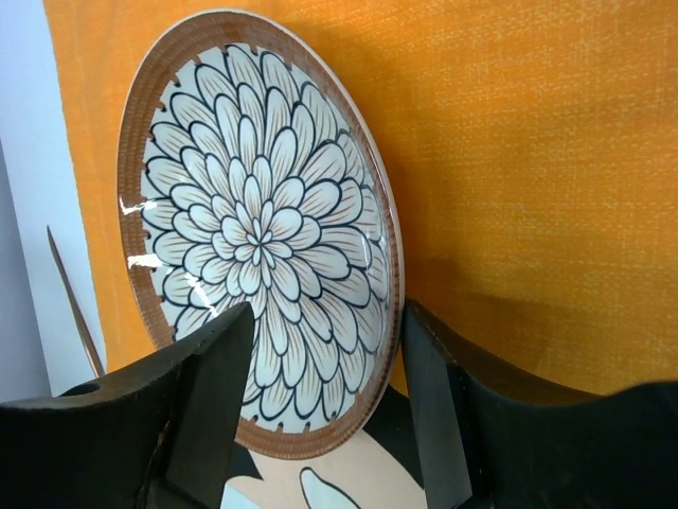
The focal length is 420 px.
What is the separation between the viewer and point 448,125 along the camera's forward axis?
150 millimetres

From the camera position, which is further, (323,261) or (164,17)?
(164,17)

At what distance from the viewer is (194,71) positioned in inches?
7.91

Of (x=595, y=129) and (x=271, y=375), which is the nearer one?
(x=595, y=129)

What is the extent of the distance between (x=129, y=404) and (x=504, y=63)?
14.0cm

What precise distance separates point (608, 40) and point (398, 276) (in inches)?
3.58

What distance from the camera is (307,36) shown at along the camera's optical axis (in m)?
0.182

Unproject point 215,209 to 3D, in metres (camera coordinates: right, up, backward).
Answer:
(-0.072, 0.028, -0.241)

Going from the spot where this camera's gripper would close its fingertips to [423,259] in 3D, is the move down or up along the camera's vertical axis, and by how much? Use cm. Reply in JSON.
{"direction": "up", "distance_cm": 1.9}

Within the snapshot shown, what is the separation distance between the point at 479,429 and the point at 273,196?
0.161 metres

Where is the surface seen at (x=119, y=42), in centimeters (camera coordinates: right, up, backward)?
(-15.2, 14.7, -28.4)

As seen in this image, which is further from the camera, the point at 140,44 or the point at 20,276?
the point at 20,276

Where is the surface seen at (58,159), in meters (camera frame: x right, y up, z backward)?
(-0.271, 0.094, -0.398)

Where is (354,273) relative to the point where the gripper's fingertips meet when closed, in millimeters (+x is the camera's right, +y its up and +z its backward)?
(11, 13, -32)

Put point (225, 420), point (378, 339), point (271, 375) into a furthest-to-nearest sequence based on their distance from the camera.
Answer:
1. point (271, 375)
2. point (378, 339)
3. point (225, 420)

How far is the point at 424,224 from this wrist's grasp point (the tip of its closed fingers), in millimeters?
51

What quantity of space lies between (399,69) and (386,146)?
0.095 ft

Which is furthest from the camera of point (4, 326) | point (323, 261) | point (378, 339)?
point (4, 326)

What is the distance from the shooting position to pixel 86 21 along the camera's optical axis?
0.310m

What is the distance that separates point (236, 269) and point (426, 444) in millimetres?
158

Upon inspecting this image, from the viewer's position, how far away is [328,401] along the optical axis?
0.632 feet

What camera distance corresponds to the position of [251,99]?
0.642ft

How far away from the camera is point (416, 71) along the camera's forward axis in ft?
0.505

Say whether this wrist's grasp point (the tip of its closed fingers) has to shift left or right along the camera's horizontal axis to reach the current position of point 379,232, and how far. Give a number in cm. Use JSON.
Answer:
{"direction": "right", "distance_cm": 2.0}

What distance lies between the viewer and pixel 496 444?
60 millimetres

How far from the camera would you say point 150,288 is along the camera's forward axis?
265 millimetres

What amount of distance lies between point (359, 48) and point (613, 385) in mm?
152
